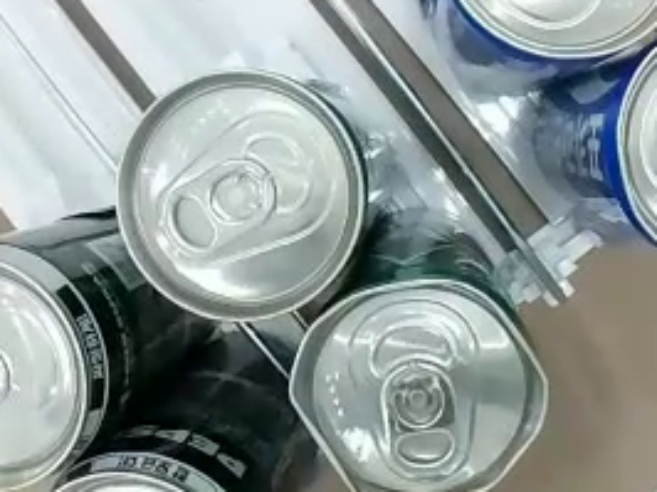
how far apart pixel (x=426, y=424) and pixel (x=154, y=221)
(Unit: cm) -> 7.0
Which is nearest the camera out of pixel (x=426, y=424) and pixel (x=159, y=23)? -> pixel (x=426, y=424)
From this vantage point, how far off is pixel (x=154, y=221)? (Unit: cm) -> 18.1
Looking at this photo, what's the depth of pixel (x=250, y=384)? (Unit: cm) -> 26.1
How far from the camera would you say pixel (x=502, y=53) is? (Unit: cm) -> 18.9
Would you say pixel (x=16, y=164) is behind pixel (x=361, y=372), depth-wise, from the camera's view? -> yes
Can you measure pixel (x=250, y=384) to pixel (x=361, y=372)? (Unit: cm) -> 8.6
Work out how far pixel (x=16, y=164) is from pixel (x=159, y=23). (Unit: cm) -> 7.5
